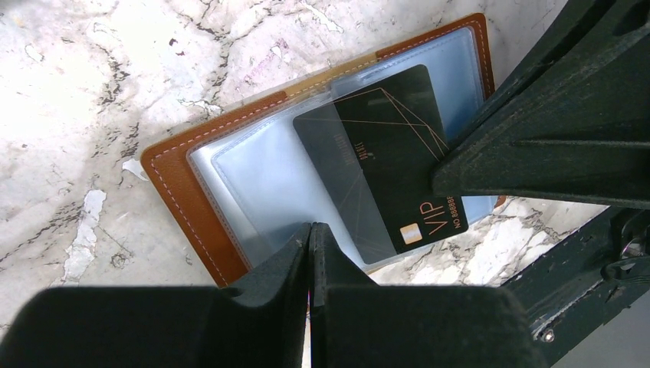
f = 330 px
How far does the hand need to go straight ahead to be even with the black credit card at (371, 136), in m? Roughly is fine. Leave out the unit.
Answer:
0.02
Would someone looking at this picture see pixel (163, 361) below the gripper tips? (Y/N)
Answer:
Y
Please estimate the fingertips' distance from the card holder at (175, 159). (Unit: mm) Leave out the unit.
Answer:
63
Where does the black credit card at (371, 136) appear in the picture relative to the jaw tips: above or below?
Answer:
above
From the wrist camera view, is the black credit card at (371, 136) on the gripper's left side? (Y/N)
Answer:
N
